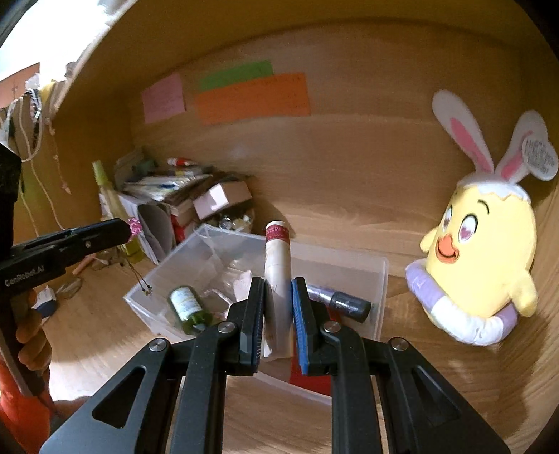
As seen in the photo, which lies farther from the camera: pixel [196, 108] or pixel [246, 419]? pixel [196, 108]
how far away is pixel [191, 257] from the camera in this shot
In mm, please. ~295 mm
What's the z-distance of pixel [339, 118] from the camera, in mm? ~265 mm
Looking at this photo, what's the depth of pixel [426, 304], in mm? ~170 mm
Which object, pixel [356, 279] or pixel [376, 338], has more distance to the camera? pixel [356, 279]
